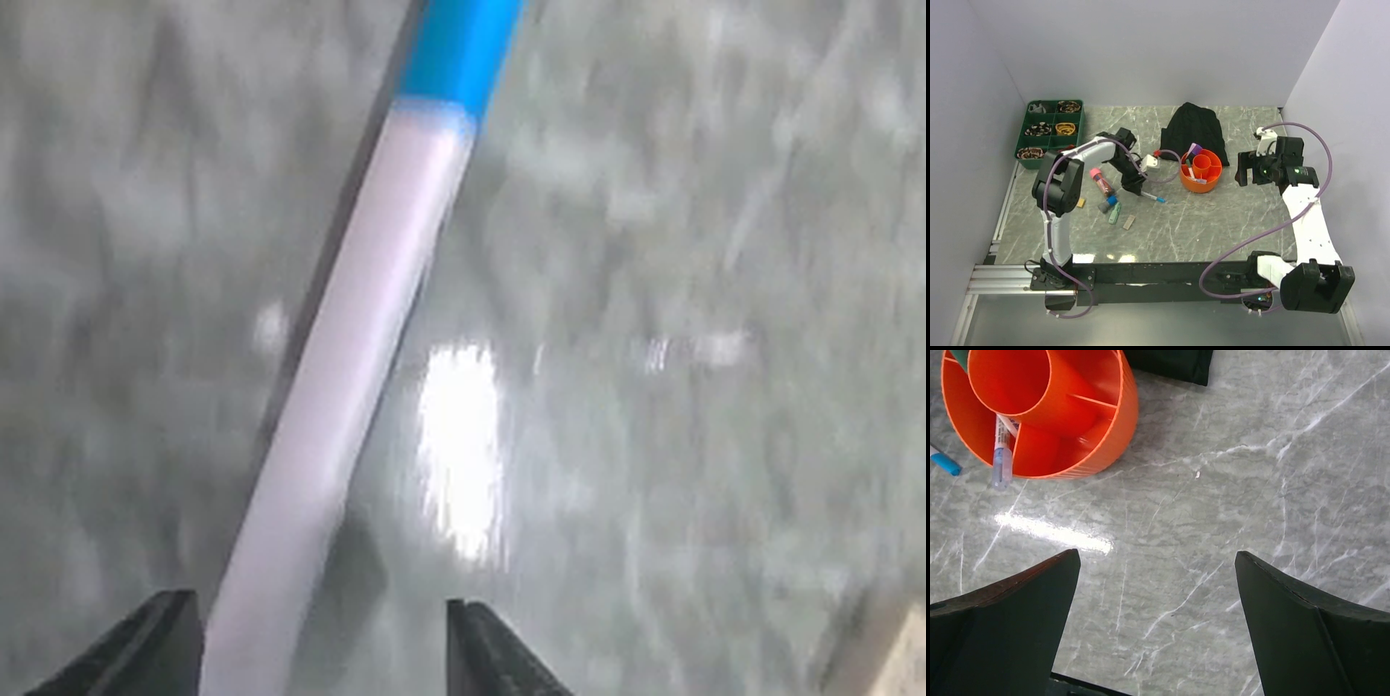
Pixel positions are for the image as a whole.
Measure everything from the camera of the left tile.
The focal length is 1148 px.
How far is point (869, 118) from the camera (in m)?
0.176
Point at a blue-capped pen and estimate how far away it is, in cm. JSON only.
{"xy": [357, 349], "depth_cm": 16.2}
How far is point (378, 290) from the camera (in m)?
0.159
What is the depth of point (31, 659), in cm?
16.2
